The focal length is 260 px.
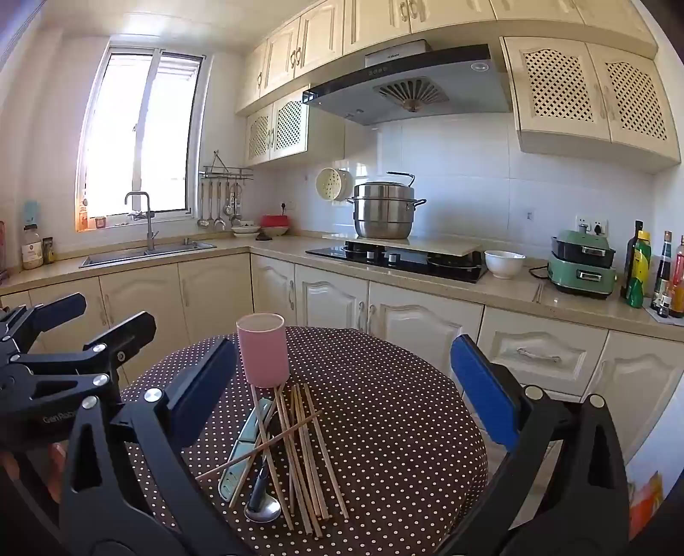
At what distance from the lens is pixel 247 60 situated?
1.535 m

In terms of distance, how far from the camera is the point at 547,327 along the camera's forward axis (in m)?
0.549

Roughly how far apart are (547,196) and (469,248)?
20.39 inches

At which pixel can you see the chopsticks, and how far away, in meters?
(306, 453), 0.262 meters

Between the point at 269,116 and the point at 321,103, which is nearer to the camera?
the point at 321,103

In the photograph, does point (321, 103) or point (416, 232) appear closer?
point (321, 103)

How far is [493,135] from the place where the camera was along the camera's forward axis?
1.011 meters

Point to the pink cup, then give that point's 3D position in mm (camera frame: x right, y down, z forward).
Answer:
[262, 350], at (-127, 133, 387)

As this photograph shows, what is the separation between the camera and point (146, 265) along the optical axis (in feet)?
3.211

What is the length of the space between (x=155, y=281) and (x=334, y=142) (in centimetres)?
129.8

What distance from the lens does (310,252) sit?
3.963 ft

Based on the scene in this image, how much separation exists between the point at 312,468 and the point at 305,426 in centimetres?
7.5

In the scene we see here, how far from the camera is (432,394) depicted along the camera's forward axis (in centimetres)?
38.2

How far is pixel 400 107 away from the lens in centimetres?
117.6

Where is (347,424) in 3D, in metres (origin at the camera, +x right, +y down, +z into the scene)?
(0.006, 0.222, 0.322)

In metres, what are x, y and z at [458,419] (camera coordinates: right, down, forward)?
(0.170, 0.227, 0.314)

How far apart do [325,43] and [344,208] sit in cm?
105.2

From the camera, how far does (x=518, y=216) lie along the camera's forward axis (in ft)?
3.318

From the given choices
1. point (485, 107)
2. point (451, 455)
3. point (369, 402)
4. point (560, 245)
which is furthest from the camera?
point (485, 107)
